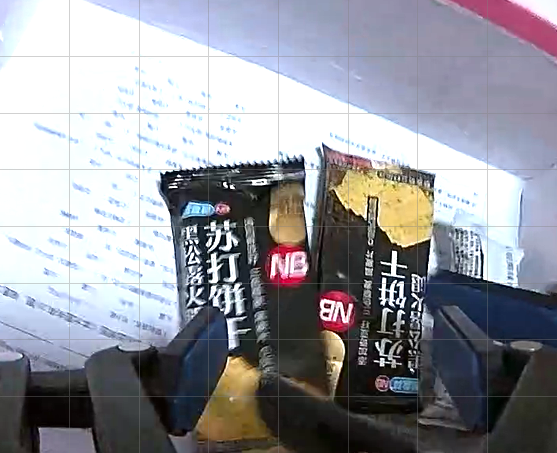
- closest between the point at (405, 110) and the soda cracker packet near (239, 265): the soda cracker packet near (239, 265)
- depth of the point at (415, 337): 24.9 centimeters
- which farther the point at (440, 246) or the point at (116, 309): the point at (440, 246)
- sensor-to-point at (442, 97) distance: 26.1 centimeters
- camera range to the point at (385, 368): 24.1 centimeters
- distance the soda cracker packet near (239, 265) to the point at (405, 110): 11.3 centimeters
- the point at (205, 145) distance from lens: 26.2 centimeters
